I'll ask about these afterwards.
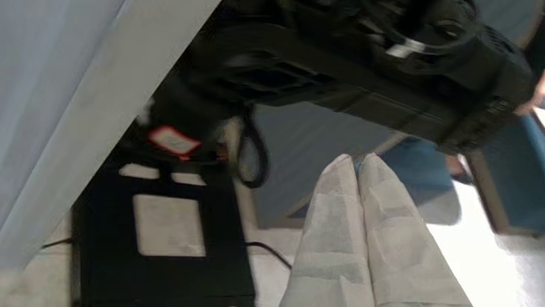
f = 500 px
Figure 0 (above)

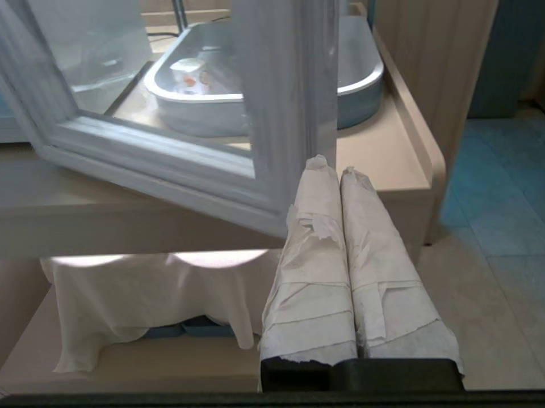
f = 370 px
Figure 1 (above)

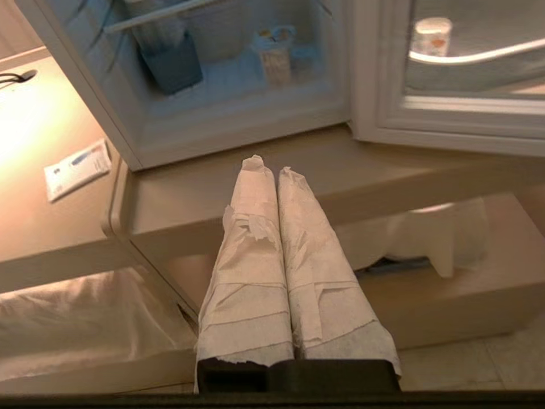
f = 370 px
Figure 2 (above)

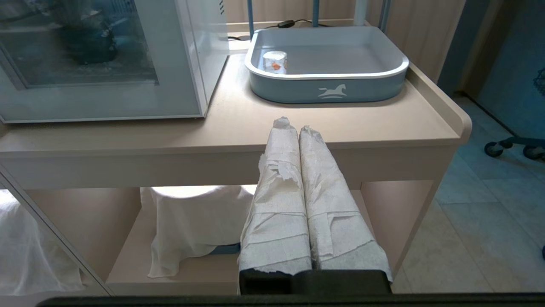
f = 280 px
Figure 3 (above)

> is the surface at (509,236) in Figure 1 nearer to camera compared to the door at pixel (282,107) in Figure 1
No.
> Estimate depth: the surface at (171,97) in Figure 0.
The surface at (171,97) in Figure 0 is at a depth of 42 centimeters.
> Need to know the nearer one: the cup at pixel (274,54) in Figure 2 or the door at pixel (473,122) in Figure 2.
When the cup at pixel (274,54) in Figure 2 and the door at pixel (473,122) in Figure 2 are compared by distance to the camera, the closer is the door.
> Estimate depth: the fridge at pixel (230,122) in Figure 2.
The fridge at pixel (230,122) in Figure 2 lies at roughly 56 centimeters from the camera.
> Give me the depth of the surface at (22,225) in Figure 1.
The surface at (22,225) in Figure 1 lies at roughly 47 centimeters from the camera.
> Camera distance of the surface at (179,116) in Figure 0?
In camera coordinates, the surface at (179,116) in Figure 0 has a depth of 43 centimeters.
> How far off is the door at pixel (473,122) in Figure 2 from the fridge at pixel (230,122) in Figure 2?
From the fridge at pixel (230,122) in Figure 2 to the door at pixel (473,122) in Figure 2 it is 32 centimeters.
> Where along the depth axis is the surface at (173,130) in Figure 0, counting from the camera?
The camera sees the surface at (173,130) in Figure 0 at a depth of 45 centimeters.
